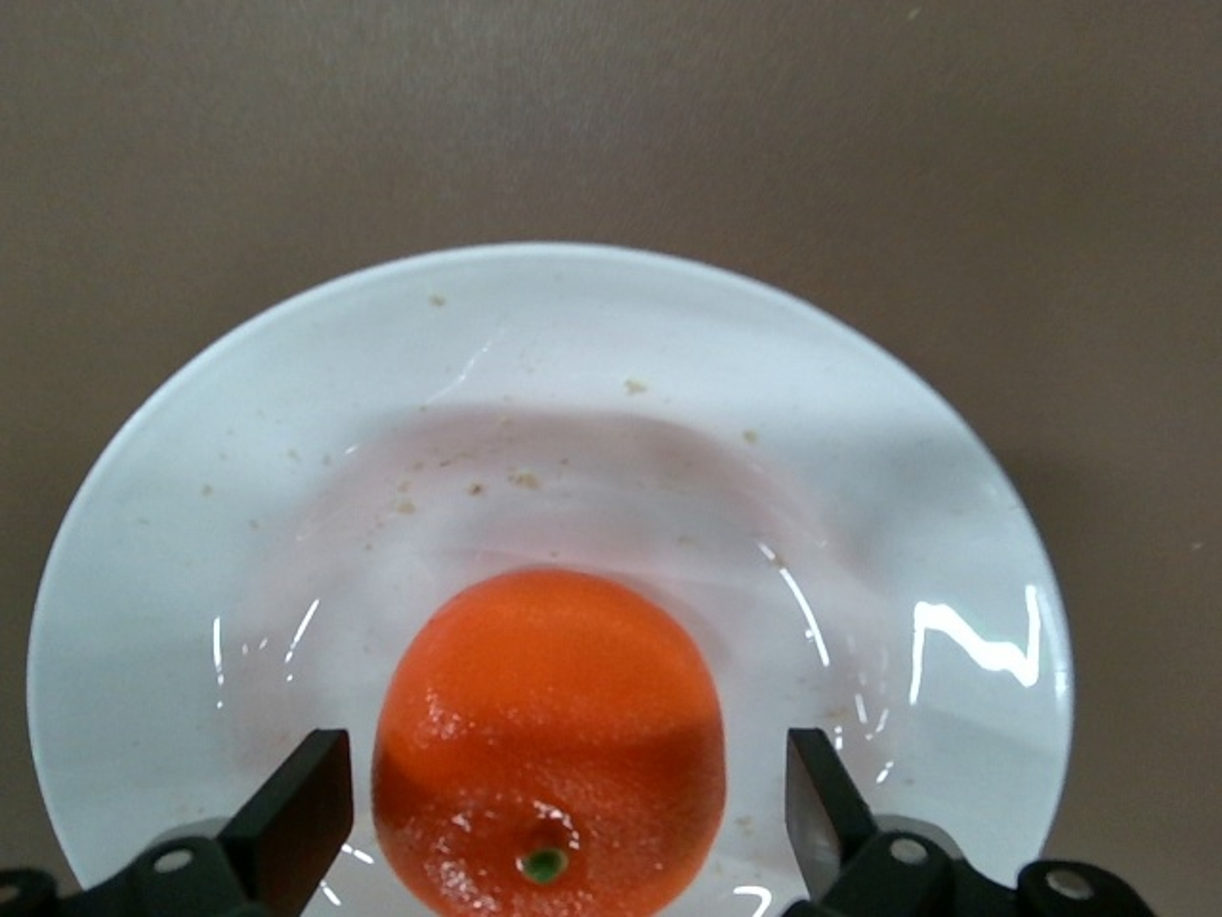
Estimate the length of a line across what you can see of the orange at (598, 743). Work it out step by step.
True size ≈ 6.7 cm
Opposite edges: (377, 743), (722, 743)
Size in the image = 722 − 377 = 345 px
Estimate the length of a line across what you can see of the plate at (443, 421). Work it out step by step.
True size ≈ 21.3 cm
Opposite edges: (45, 577), (1055, 582)
Size in the image = √((1055 − 45)² + (582 − 577)²) = 1010 px
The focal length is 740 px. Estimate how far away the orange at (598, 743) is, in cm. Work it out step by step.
Depth = focal length × true size ÷ size in the image = 740 × 6.7 ÷ 345 = 14.4 cm
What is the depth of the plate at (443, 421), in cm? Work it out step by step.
Depth = focal length × true size ÷ size in the image = 740 × 21.3 ÷ 1010 = 15.6 cm
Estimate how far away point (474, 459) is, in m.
0.165
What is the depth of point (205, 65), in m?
0.153
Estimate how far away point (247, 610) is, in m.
0.175
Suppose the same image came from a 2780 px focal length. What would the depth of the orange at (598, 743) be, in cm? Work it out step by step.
Depth = focal length × true size ÷ size in the image = 2780 × 6.7 ÷ 345 = 54.0 cm
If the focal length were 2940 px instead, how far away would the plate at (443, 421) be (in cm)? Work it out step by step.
Depth = focal length × true size ÷ size in the image = 2940 × 21.3 ÷ 1010 = 62.0 cm
